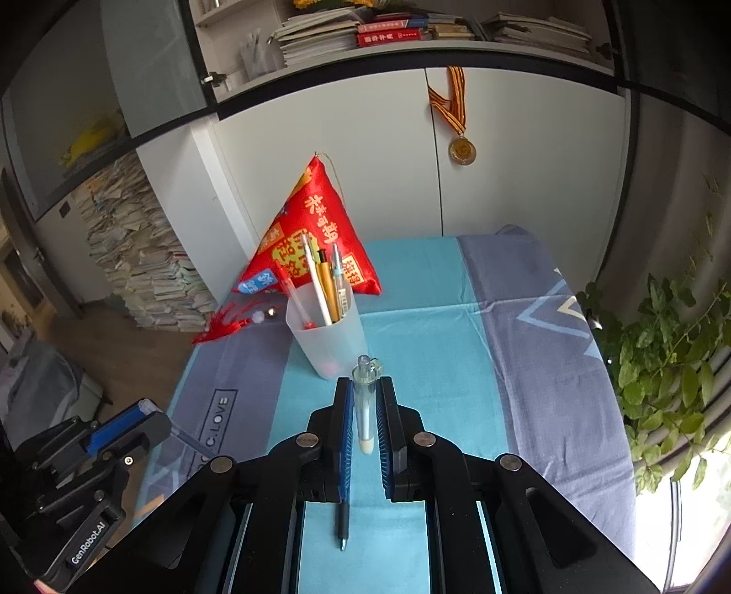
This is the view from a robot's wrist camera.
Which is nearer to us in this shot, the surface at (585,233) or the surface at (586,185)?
surface at (586,185)
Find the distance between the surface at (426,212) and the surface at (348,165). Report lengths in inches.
8.8
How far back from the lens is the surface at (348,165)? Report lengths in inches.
23.2
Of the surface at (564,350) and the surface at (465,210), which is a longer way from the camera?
surface at (465,210)
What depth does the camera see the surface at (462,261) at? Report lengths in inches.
16.4
